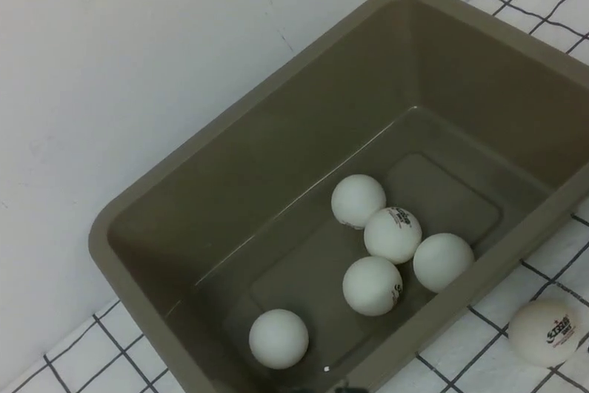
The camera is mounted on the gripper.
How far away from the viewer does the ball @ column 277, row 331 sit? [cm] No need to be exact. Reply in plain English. From the lens, the ball @ column 277, row 331 is about 43 centimeters away.
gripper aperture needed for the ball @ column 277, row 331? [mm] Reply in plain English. Side to side, the width of the ball @ column 277, row 331 is about 39 millimeters.
